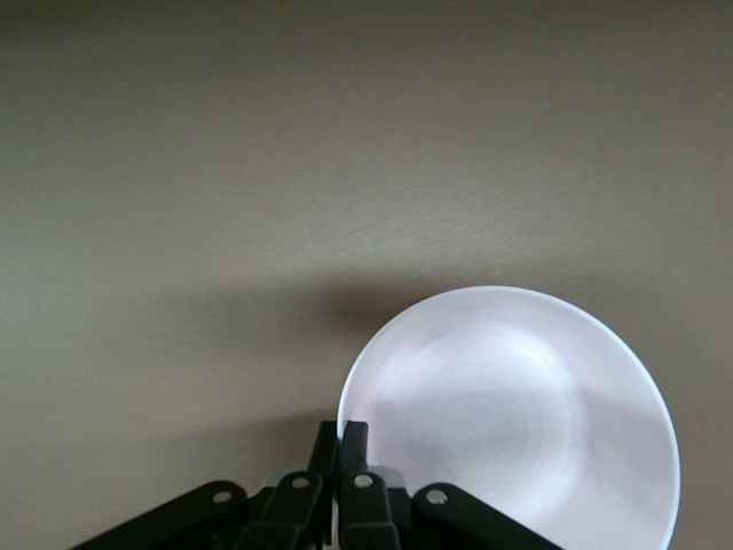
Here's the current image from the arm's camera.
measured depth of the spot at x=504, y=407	18.2 cm
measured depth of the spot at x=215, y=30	18.5 cm
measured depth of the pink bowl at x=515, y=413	18.1 cm
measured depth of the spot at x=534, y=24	18.0 cm
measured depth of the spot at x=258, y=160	18.6 cm
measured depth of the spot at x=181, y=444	18.9 cm
